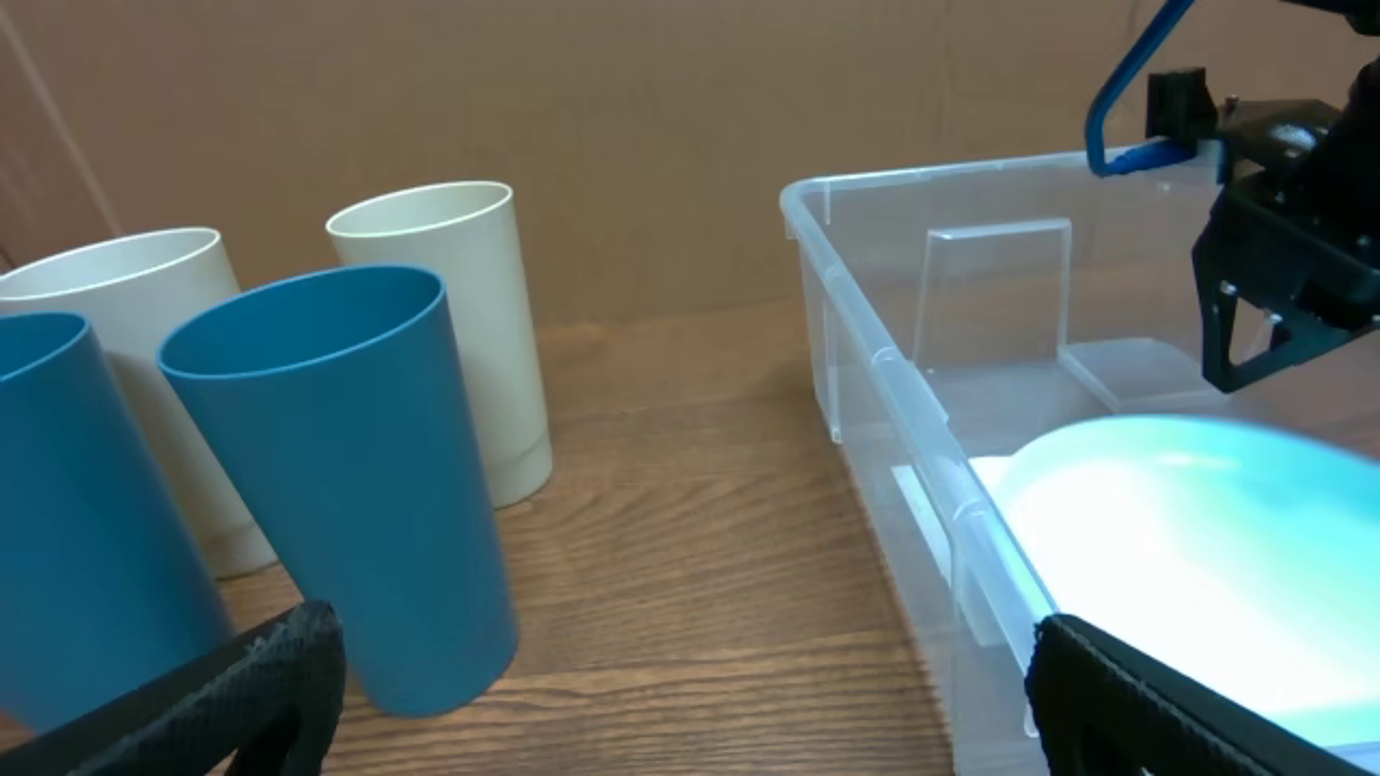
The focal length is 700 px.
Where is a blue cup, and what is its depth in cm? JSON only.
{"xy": [309, 367], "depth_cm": 19.9}
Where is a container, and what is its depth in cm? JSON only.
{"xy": [999, 270], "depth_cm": 44.4}
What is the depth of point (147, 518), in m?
0.254
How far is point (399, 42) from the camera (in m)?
0.501
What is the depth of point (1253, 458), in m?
0.320
